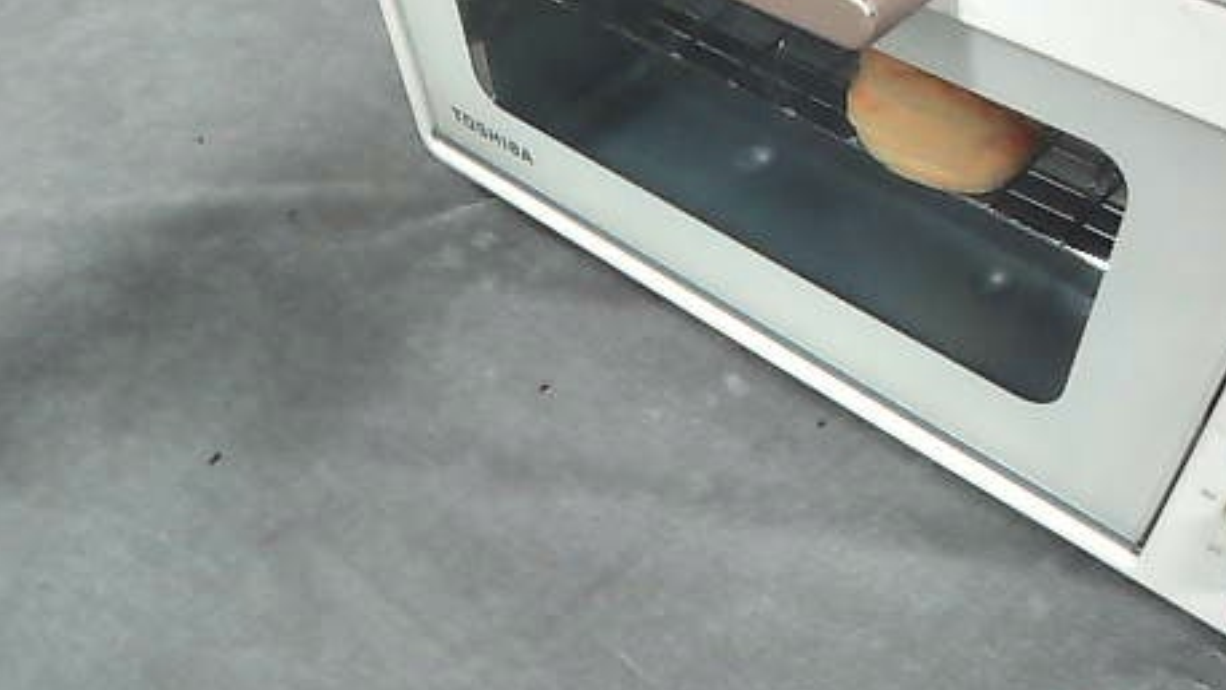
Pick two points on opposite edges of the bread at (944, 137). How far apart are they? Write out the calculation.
True size: about 5.0 cm
Edge pixels: (846, 94), (1020, 171)
Size in the image = sqrt((1020 - 846)^2 + (171 - 94)^2) = 190 px
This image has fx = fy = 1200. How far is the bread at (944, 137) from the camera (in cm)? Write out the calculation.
Distance = focal length * true size / size in the image = 1200 * 5.0 / 190 = 31.6 cm
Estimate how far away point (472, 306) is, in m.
0.463
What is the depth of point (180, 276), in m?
0.493
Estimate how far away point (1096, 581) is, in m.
0.368
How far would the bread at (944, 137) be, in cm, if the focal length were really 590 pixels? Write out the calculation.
Distance = focal length * true size / size in the image = 590 * 5.0 / 190 = 15.5 cm
